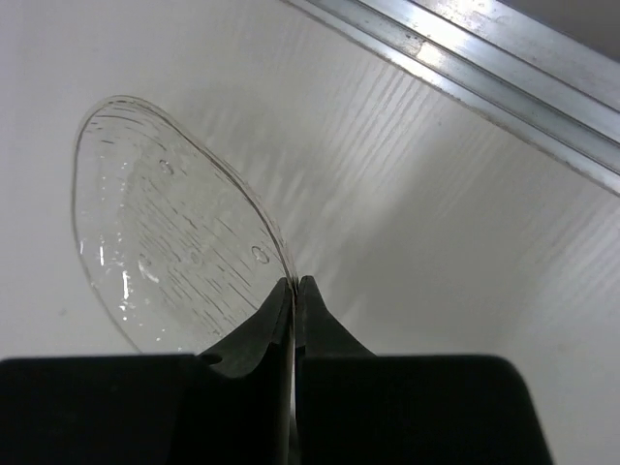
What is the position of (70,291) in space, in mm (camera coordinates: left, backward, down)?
(188, -295, 43)

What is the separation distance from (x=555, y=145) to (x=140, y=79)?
21.2cm

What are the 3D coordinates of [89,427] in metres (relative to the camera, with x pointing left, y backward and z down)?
(0.018, -0.030, 0.015)

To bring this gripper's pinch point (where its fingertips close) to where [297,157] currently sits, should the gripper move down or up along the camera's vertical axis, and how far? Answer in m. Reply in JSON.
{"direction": "up", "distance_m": 0.059}

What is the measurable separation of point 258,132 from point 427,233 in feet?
0.328

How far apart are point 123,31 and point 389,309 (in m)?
0.210

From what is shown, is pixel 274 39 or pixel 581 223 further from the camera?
pixel 274 39

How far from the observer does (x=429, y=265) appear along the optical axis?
188 millimetres

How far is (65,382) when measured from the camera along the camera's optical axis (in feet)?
0.106

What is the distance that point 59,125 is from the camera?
0.247m

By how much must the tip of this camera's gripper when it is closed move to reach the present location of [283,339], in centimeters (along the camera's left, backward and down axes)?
(0.1, 6.1, 0.5)

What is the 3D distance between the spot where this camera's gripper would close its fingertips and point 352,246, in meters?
0.058

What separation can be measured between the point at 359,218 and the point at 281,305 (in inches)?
3.74

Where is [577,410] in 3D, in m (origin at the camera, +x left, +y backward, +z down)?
(-0.129, -0.184, 0.085)

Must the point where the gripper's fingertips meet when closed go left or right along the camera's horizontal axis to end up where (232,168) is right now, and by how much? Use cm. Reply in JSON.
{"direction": "left", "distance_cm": 3.7}

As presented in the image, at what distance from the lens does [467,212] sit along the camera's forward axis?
0.174 m

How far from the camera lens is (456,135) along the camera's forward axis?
0.546 feet

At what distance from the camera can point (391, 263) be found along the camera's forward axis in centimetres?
19.5

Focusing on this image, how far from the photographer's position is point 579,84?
0.149 metres

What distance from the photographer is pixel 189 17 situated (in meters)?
0.194

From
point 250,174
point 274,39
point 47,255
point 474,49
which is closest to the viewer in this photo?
point 474,49

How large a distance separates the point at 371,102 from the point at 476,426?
164 millimetres

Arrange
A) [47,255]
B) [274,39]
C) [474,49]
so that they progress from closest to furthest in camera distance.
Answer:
[474,49]
[274,39]
[47,255]

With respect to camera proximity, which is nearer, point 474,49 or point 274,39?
point 474,49

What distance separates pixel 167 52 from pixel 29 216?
0.179 meters

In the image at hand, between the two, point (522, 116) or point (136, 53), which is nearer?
point (522, 116)

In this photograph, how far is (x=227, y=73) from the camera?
19.5 centimetres
